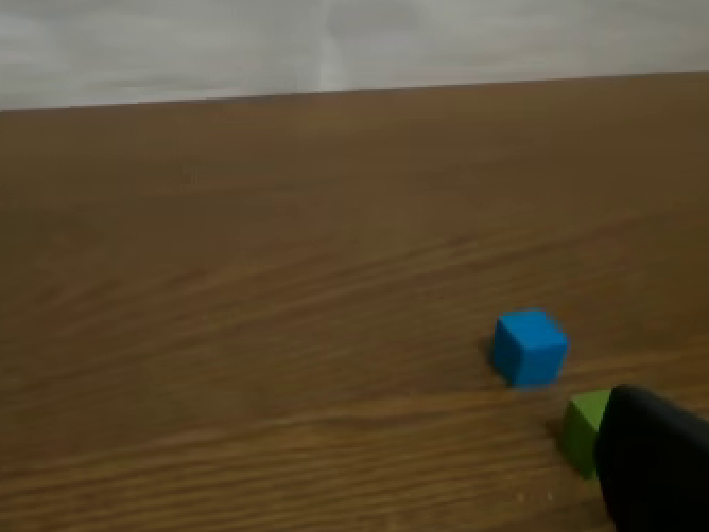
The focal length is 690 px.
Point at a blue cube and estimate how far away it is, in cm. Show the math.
Pixel: (525, 350)
Edge pixels: (530, 310), (530, 386)
Size in pixels = 386 - 310 = 76 px
Real size ≈ 3.9 cm
Depth = focal length * real size / size in pixels = 690 * 3.9 / 76 = 35.4 cm
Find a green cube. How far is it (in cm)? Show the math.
Pixel: (586, 405)
Edge pixels: (575, 469), (589, 392)
Size in pixels = sqrt((589 - 575)^2 + (469 - 392)^2) = 78 px
Real size ≈ 3.5 cm
Depth = focal length * real size / size in pixels = 690 * 3.5 / 78 = 31.0 cm
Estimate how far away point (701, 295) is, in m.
0.43
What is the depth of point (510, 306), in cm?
41.2
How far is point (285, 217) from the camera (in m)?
0.48
